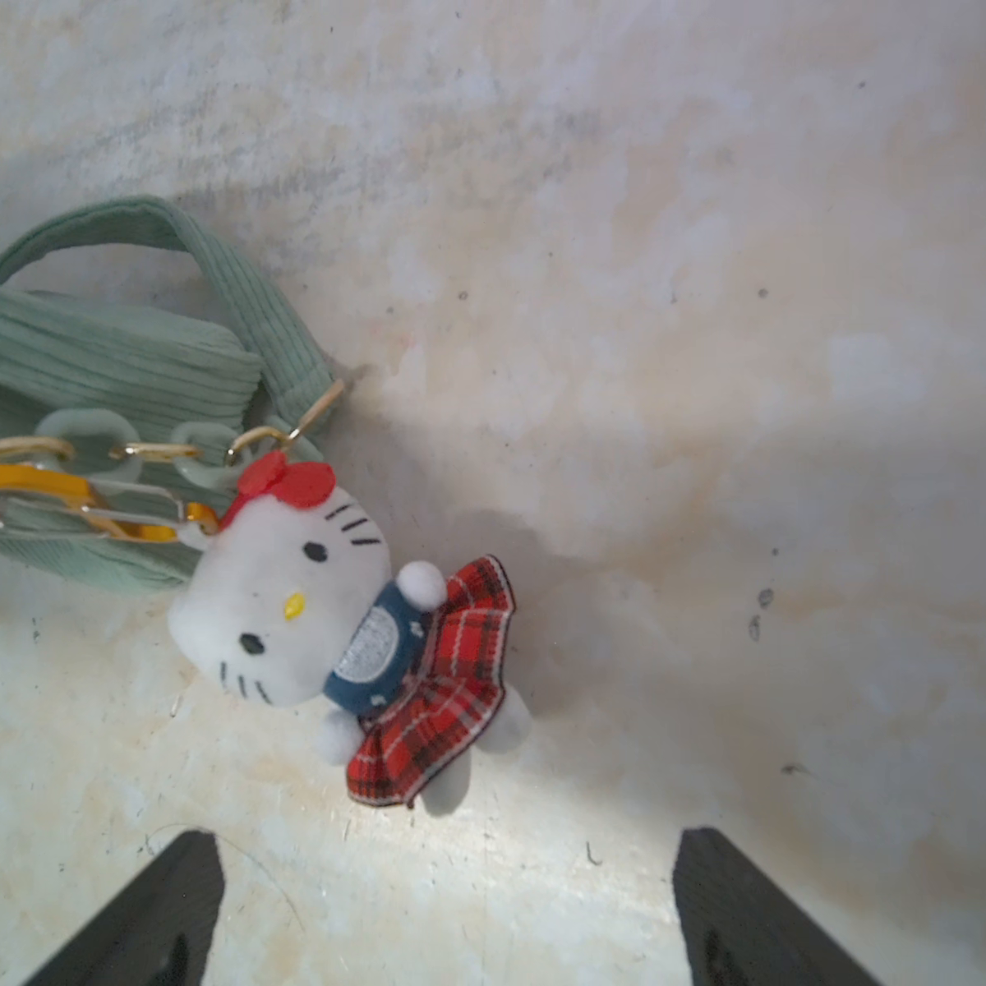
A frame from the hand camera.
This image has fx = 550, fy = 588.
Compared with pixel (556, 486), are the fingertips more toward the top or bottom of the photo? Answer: bottom
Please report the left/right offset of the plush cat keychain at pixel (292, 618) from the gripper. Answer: left 0.034 m
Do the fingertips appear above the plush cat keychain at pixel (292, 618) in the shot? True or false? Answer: false
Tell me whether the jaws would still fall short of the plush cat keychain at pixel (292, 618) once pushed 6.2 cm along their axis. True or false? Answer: false
